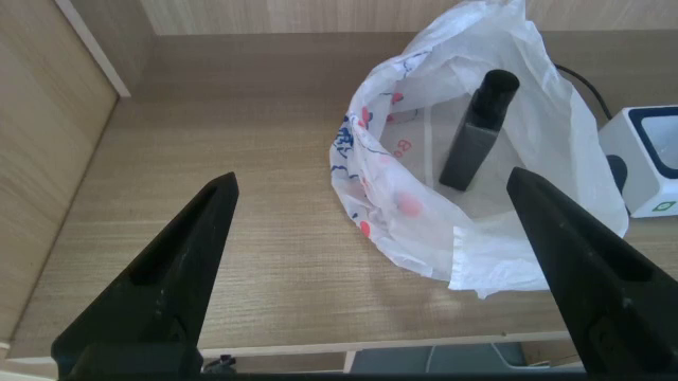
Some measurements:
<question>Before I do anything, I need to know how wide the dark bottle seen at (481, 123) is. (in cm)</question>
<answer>3.3</answer>
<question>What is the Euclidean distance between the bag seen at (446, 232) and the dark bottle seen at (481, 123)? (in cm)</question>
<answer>10.8</answer>
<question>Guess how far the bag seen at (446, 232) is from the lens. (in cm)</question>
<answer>27.7</answer>
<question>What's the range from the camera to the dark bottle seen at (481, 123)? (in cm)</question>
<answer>31.1</answer>
